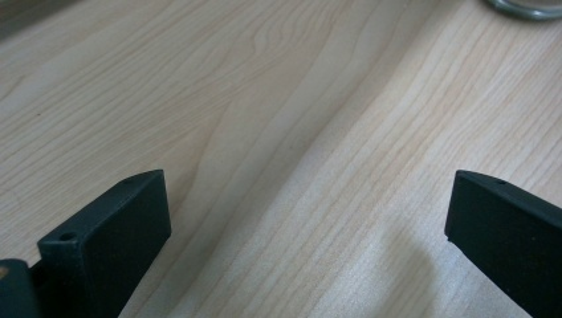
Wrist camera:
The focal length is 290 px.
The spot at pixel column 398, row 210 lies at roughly 168 mm from the camera.
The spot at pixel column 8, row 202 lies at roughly 169 mm from the camera.
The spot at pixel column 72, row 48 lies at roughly 220 mm from the camera.
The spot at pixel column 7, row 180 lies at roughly 175 mm from the camera.
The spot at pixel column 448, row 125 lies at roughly 190 mm from the camera.
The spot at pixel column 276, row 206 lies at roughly 169 mm from the camera.
